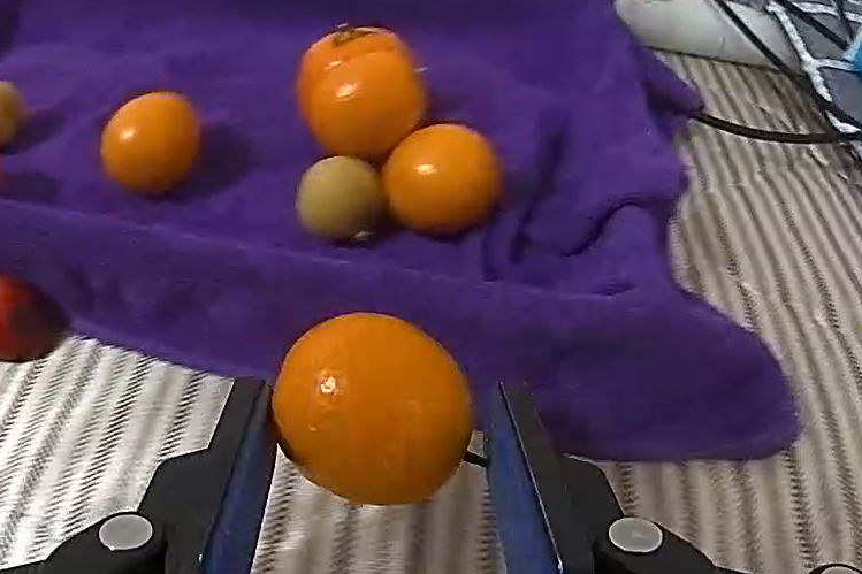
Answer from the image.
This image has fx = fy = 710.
With focus locked on the orange located at <370, 404>, does the small red fruit located at <6, 321> sit behind the focus or in front of the focus?
1) in front of the focus
2) behind the focus
2) behind the focus
If a robot misplaced the small red fruit located at <6, 321> onto the orange located at <370, 404>'s location, which direction in the image fixes it, left or right?
1) right
2) left
2) left
Suppose a coordinate system puts the orange located at <370, 404> at a lower x than the small red fruit located at <6, 321>. Toward which image side, left or right, does x increase?
1) left
2) right
1) left
